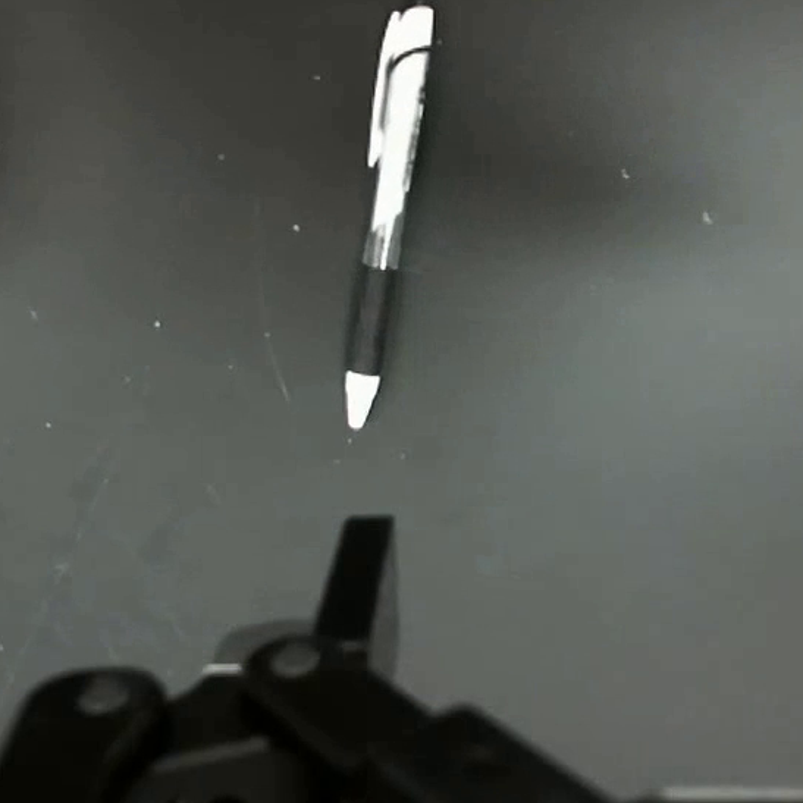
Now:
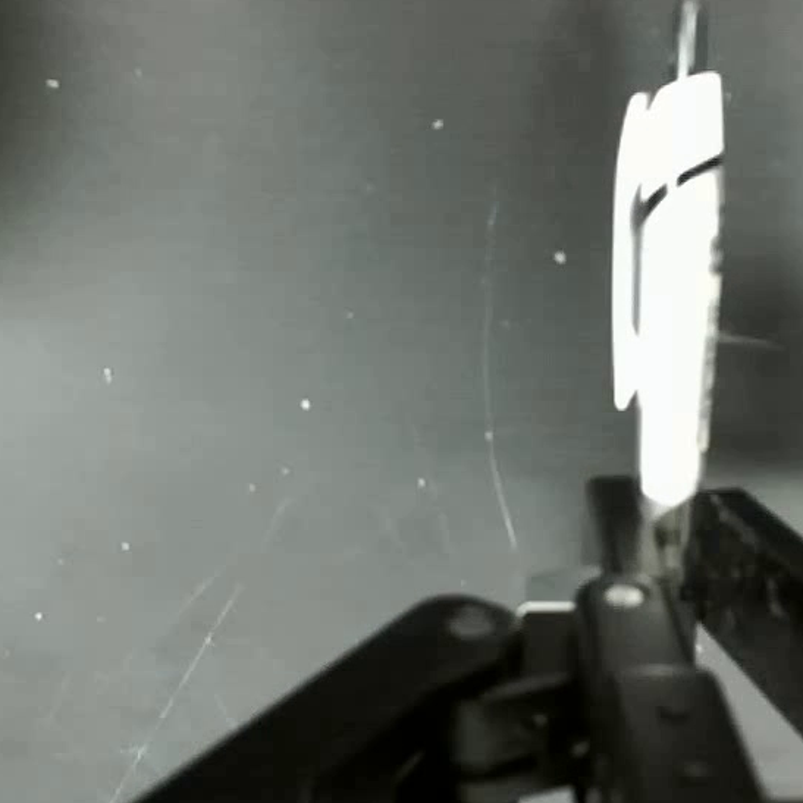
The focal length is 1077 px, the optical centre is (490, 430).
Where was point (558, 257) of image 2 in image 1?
[295, 226]
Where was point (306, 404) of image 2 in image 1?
[157, 320]
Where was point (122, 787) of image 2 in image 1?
[52, 593]
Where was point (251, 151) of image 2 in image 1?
[115, 176]
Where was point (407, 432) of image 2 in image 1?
[219, 335]
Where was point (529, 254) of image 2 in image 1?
[279, 226]
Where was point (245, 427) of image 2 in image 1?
[121, 340]
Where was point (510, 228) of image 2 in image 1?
[267, 211]
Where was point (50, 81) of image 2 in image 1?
out of view
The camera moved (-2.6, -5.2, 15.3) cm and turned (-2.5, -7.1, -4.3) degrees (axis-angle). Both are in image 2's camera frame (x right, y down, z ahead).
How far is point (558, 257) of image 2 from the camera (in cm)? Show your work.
Match in image 1: (295, 226)
Lens distortion: small
With the camera's turn undone = (295, 226) rotated by (2.5, 7.1, 4.3) degrees = (447, 171)
Shift in x = 447 − 558 = -111 px
Pixels from centre = 447 − 490 = -43 px
Depth = (focal length × move right − pixels from centre × move ahead) ÷ shift = (1077 × (-2.6) − (-43) × 15.3) ÷ (-111) = (-2800.2 − (-657.9)) ÷ (-111) = -2142.3 ÷ (-111) = 19.3 cm
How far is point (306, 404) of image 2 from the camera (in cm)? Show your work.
Match in image 1: (157, 320)
Lens distortion: small
With the camera's turn undone = (157, 320) rotated by (2.5, 7.1, 4.3) degrees = (308, 257)
Shift in y = 257 − 404 = -147 px
Pixels from centre = 257 − 430 = -173 px
Depth = (focal length × move down − pixels from centre × move ahead) ÷ shift = (1077 × (-5.2) − (-173) × 15.3) ÷ (-147) = (-5600.4 − (-2646.9)) ÷ (-147) = -2953.5 ÷ (-147) = 20.1 cm
